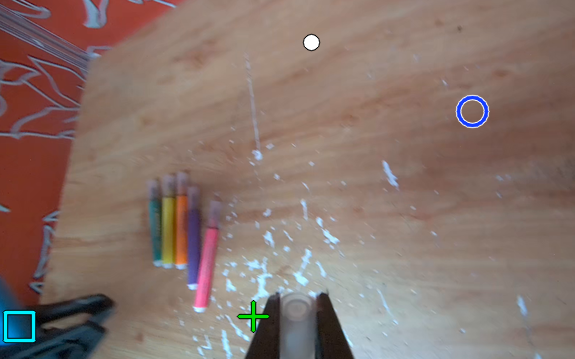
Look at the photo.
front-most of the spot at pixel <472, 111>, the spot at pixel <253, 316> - the spot at pixel <472, 111>
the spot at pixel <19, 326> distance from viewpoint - 16 centimetres
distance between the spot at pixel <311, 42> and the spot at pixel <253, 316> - 34 centimetres
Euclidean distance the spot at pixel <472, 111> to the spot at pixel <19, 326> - 38 centimetres
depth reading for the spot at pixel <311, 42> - 33 centimetres
